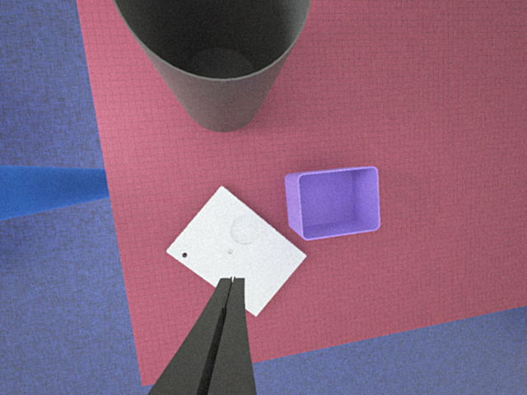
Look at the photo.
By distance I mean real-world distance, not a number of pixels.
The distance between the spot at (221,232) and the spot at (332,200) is 204 millimeters.
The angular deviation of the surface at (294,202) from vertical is 0 degrees.
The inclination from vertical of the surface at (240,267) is 90 degrees.
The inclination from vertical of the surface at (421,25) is 90 degrees.
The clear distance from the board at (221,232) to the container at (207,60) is 86 millimeters.
